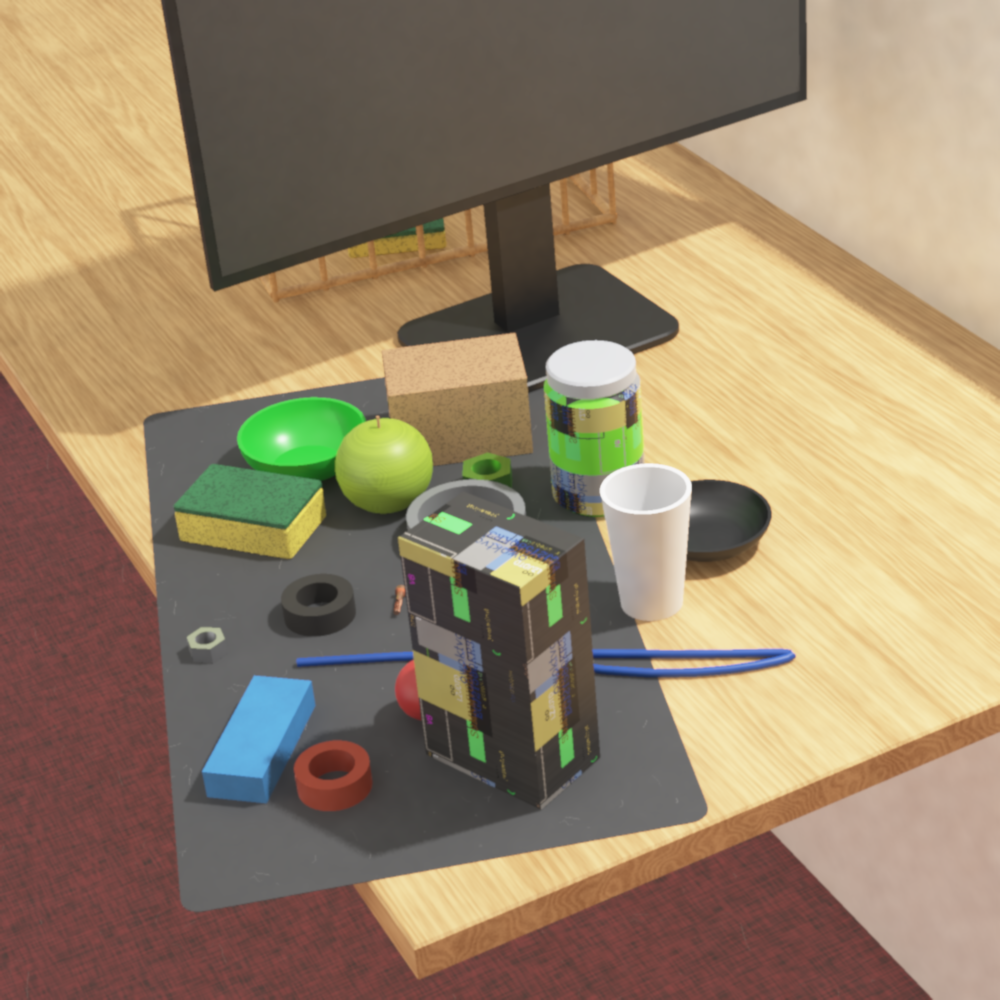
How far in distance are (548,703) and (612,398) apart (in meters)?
0.341

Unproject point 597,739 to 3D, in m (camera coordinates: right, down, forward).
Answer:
(0.066, 0.162, 1.506)

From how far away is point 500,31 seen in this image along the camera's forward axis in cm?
185.1

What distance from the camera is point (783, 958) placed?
2512 mm

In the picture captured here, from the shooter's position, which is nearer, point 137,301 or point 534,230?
point 534,230

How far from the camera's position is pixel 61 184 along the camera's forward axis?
2389 millimetres

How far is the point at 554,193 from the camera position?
7.447 ft

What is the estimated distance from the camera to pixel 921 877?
2.376m

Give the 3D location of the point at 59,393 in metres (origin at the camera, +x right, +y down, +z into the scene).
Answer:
(-0.398, -0.096, 2.005)

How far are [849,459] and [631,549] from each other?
11.22 inches

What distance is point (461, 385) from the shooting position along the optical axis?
1811mm

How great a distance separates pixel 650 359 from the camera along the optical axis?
6.461ft

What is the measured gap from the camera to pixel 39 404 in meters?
1.991

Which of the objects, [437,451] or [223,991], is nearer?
[437,451]

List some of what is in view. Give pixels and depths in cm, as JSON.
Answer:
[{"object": "bowl", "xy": [298, 437], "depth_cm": 188.8}, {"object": "box", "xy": [502, 647], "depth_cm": 141.9}]

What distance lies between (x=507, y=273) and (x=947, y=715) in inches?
25.47

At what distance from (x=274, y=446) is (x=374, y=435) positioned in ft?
0.491
